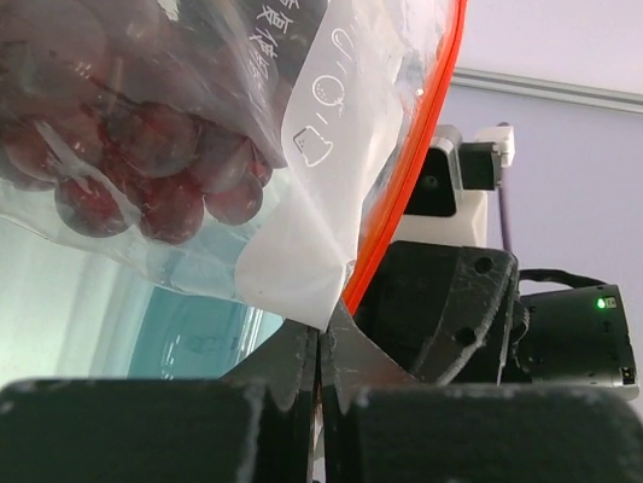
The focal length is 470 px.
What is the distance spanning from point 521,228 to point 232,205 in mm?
903

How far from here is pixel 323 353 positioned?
0.095 meters

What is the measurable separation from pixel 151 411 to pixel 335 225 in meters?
0.081

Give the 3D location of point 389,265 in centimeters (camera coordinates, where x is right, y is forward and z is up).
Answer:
(3.1, 21.3, -1.0)

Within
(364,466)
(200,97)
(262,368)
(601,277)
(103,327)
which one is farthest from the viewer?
(601,277)

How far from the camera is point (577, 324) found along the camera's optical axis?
0.249m

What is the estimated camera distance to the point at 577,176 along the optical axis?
2.977ft

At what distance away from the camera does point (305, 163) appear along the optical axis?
111 mm

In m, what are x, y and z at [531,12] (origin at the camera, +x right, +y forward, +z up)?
(0.327, 0.730, 0.355)

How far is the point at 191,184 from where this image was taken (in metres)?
0.110

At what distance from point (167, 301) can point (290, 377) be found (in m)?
0.291

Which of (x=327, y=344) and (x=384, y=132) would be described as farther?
(x=384, y=132)

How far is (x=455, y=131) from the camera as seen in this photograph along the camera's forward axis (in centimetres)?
23.3

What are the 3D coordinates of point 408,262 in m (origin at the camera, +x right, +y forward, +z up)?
(0.039, 0.212, -0.009)

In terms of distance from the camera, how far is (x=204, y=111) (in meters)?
0.106

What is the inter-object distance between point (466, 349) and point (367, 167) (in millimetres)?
93

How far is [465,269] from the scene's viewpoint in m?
0.203

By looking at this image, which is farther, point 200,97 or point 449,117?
point 449,117

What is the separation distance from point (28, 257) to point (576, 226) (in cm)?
92.6

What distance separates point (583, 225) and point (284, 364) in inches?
37.69

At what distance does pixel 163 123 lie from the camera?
10.6cm

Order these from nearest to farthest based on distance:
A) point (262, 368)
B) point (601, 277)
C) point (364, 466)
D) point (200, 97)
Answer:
point (364, 466)
point (262, 368)
point (200, 97)
point (601, 277)

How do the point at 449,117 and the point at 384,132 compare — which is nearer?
the point at 384,132
